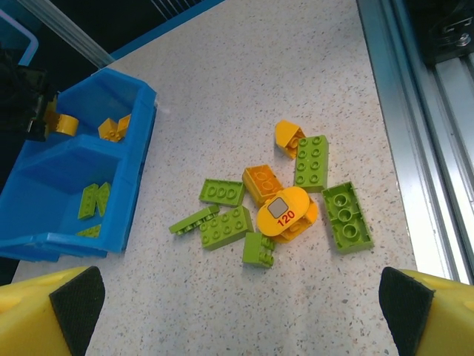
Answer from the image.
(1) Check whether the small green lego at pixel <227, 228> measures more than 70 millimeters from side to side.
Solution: No.
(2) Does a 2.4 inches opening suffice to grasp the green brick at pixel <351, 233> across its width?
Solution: Yes.
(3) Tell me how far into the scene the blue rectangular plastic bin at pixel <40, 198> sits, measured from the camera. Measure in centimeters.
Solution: About 53.9 centimeters.
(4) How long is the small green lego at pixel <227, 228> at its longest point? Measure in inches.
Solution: About 2.6 inches.
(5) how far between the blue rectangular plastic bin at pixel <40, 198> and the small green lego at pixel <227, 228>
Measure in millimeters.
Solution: About 411 millimeters.
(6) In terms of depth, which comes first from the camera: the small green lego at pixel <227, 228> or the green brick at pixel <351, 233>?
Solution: The green brick.
